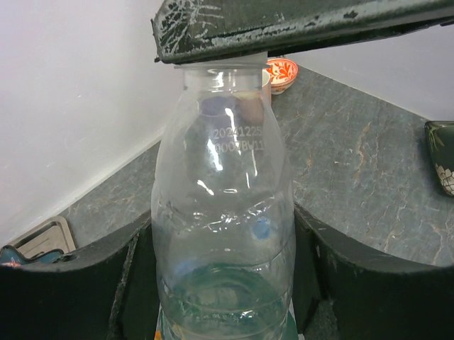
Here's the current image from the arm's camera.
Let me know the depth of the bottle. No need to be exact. It's 9 centimetres away.
